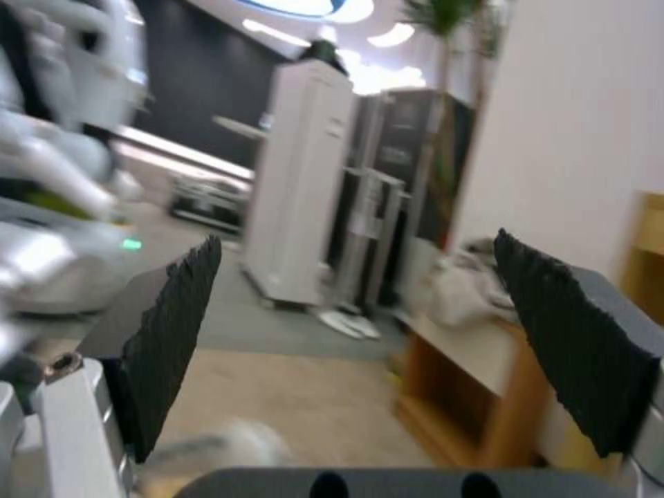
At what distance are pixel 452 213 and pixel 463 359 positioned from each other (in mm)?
1404

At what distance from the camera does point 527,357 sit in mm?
1019

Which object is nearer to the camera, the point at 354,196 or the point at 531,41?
the point at 531,41

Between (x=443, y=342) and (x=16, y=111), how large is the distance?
1674 mm

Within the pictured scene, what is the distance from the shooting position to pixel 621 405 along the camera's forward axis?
7.4 cm

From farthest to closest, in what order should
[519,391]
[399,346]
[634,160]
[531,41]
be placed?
[399,346]
[531,41]
[634,160]
[519,391]

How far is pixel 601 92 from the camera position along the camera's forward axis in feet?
4.436

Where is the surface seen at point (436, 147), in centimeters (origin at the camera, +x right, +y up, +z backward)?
(74.8, 55.0, -239.3)

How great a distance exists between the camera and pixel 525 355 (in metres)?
1.009

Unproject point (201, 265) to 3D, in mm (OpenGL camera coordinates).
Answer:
(-41, -4, -106)

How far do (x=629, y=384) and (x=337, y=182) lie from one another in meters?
1.918

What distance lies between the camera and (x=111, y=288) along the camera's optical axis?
1.298 meters

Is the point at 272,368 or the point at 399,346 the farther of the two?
the point at 399,346

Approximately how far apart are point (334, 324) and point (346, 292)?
0.344m

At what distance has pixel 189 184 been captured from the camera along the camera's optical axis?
315.0 cm

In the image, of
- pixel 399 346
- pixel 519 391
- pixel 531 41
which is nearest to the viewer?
pixel 519 391

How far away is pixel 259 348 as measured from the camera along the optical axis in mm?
1468

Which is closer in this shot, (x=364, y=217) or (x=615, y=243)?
(x=615, y=243)

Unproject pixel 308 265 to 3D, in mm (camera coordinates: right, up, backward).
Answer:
(-131, -68, -1970)

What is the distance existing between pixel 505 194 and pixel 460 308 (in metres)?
0.778

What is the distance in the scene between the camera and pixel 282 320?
1.833 meters

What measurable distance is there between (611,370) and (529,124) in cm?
180.8

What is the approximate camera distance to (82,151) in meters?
1.203
